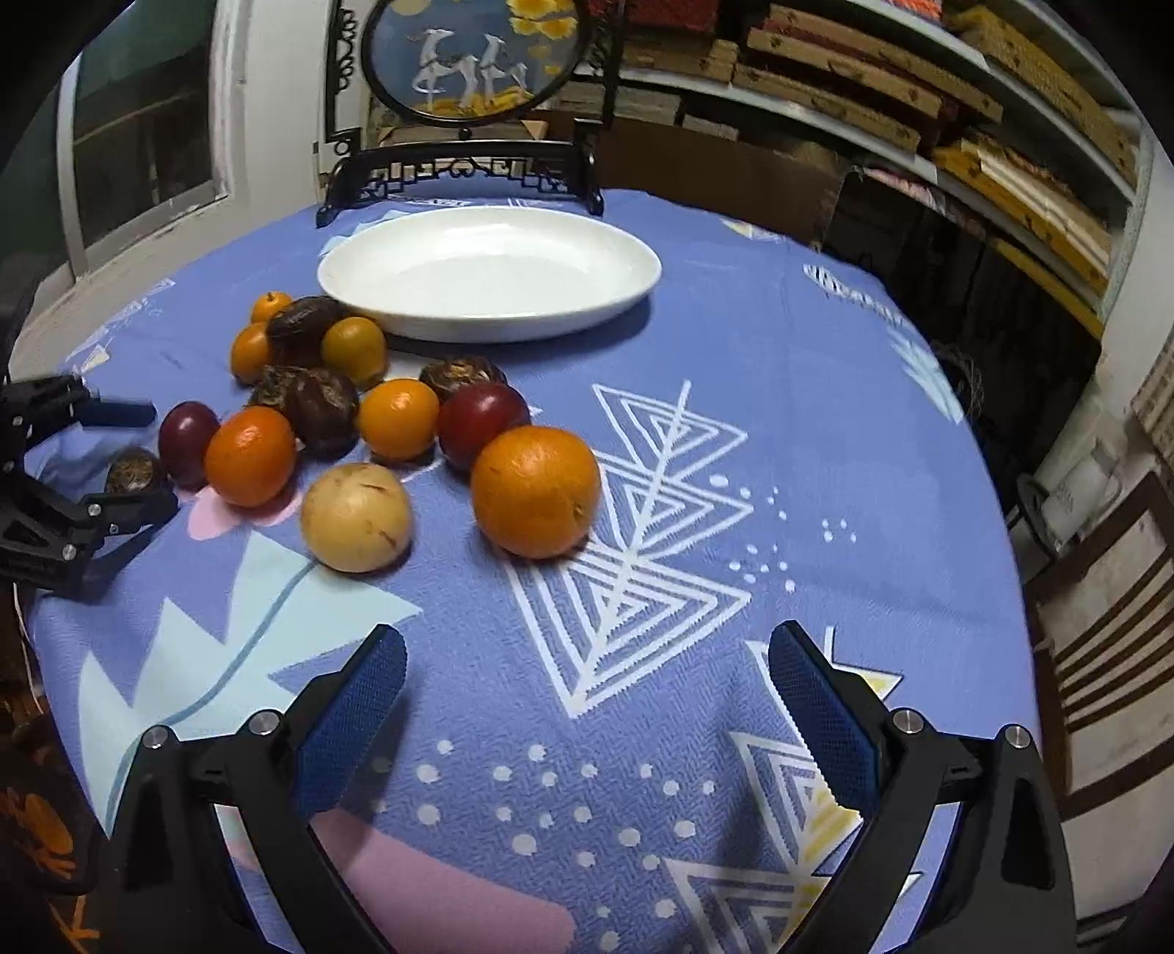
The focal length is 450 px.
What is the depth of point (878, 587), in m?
0.17
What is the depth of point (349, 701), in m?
0.08
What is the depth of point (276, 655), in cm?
12.0
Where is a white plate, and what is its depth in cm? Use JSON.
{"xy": [475, 273], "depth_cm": 31.6}
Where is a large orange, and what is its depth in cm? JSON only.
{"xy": [536, 478], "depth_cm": 14.0}
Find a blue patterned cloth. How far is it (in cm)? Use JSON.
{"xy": [588, 766], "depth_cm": 11.6}
